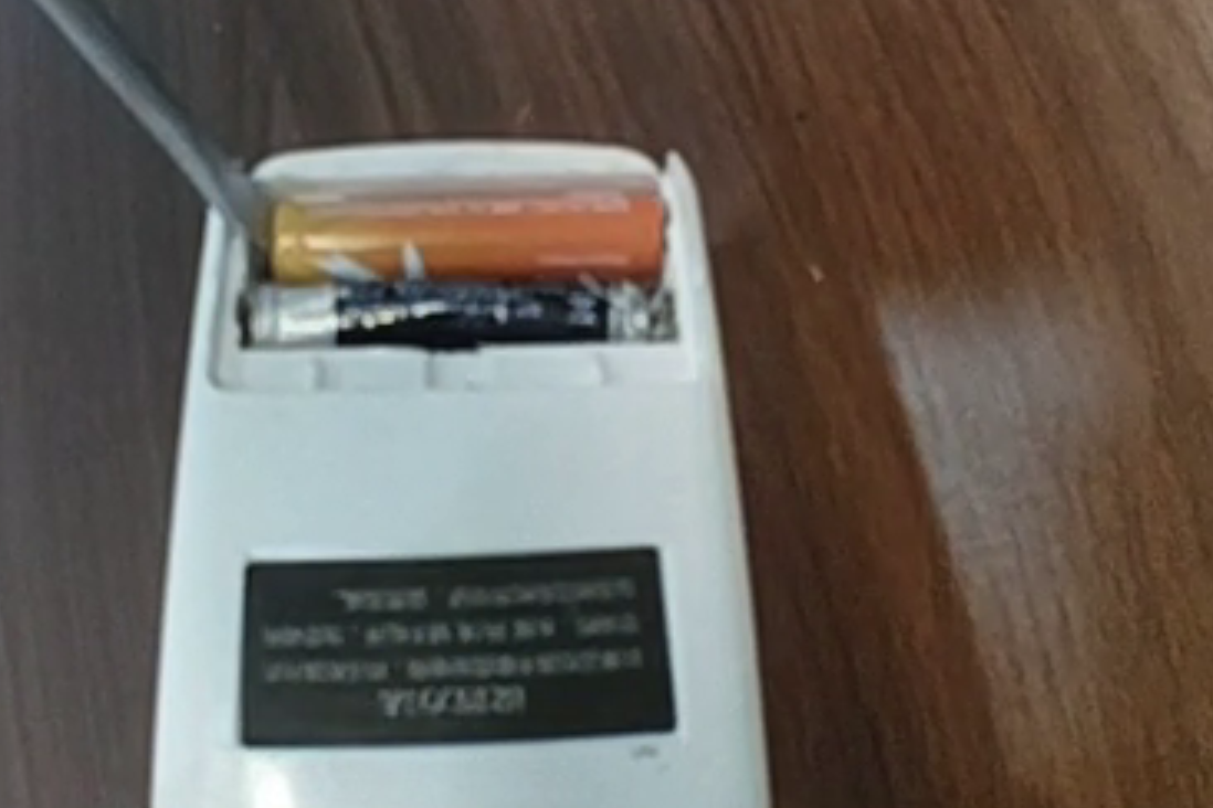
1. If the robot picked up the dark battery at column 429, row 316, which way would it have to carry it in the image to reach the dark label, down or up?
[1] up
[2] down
[2]
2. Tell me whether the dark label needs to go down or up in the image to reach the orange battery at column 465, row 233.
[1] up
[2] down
[1]
